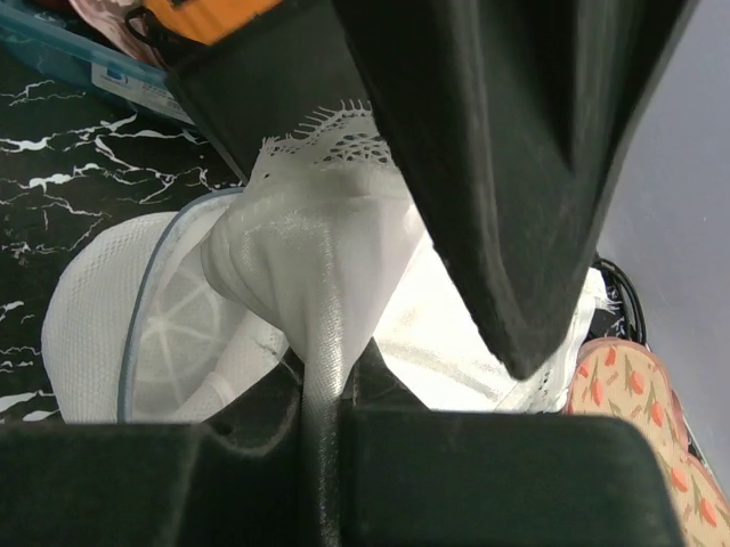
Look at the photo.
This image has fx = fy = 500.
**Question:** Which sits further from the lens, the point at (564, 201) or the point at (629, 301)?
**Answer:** The point at (629, 301).

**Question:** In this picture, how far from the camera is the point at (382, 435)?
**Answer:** Approx. 1.3 in.

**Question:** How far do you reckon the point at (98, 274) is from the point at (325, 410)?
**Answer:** Approx. 11.4 in.

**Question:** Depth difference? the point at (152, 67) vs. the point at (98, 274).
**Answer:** Approx. 2.0 in.

